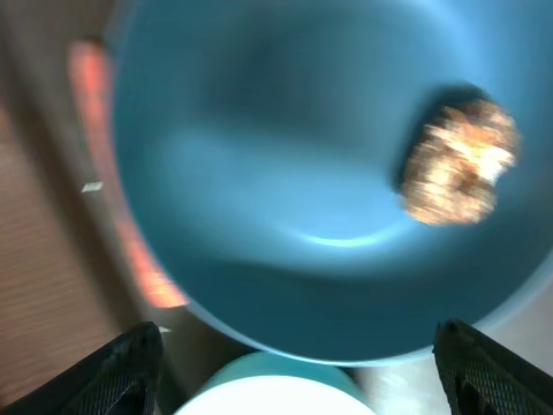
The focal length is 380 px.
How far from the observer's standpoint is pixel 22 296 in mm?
219

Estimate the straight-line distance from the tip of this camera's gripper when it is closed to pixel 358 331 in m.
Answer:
0.09

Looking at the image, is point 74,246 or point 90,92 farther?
point 74,246

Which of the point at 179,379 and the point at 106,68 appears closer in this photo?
the point at 106,68

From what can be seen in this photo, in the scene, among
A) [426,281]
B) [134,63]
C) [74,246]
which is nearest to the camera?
[134,63]

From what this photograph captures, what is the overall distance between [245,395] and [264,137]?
122 mm

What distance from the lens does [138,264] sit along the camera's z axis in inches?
7.22

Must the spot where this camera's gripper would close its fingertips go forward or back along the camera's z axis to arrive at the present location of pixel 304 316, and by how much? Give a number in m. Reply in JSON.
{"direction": "forward", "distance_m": 0.082}

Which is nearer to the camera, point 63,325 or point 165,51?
point 165,51

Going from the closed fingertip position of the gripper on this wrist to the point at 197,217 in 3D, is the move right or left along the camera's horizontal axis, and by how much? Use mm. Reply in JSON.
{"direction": "left", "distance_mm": 43}

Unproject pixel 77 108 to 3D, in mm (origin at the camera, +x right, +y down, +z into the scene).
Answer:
(-103, -51, 199)

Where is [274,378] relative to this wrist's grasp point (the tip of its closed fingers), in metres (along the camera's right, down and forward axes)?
(-0.006, 0.040, 0.066)

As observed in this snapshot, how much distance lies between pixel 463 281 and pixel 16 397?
25.8 centimetres

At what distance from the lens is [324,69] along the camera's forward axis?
0.613ft

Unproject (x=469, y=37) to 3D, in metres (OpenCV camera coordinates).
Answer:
(0.091, -0.080, 0.169)

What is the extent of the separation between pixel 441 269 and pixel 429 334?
0.04 meters

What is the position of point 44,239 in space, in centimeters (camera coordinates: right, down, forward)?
(-12.8, 1.7, 21.3)

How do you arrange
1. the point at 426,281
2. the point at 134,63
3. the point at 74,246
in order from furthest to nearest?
1. the point at 74,246
2. the point at 426,281
3. the point at 134,63

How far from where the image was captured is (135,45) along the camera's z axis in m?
0.15

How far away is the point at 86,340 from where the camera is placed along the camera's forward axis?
0.721 ft

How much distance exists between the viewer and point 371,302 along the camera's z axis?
183 mm

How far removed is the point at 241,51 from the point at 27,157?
0.13 metres

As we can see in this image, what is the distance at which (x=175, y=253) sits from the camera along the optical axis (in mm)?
168

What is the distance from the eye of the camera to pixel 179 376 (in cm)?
21.6

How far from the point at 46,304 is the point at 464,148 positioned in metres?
0.24

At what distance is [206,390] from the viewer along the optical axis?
6.54 inches

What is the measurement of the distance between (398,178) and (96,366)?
0.527 feet
